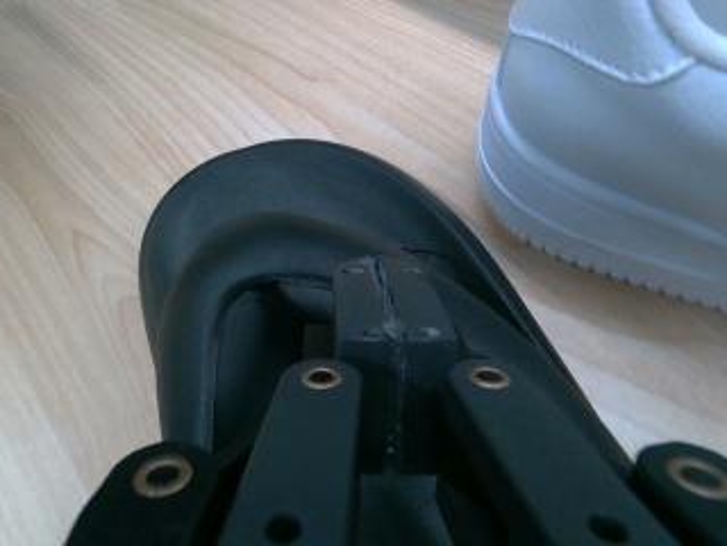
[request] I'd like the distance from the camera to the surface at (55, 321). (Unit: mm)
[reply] 192mm.
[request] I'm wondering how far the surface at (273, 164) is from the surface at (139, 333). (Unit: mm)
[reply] 82mm.
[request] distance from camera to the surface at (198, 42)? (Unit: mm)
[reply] 261mm.
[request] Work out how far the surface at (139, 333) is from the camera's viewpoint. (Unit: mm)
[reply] 185mm.
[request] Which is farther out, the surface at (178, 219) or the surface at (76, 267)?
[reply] The surface at (76, 267).
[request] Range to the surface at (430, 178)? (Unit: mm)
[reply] 198mm.
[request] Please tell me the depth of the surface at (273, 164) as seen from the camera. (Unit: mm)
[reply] 177mm.
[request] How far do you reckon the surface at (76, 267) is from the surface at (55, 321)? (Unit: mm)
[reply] 25mm.
